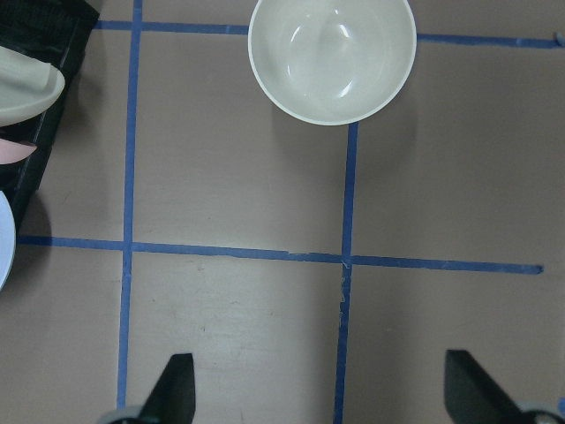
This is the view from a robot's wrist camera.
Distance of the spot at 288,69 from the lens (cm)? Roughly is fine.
41 cm or so.
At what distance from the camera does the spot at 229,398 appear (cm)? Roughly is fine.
Roughly 44 cm from the viewpoint.
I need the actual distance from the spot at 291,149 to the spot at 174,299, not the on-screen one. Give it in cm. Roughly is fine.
About 20 cm.
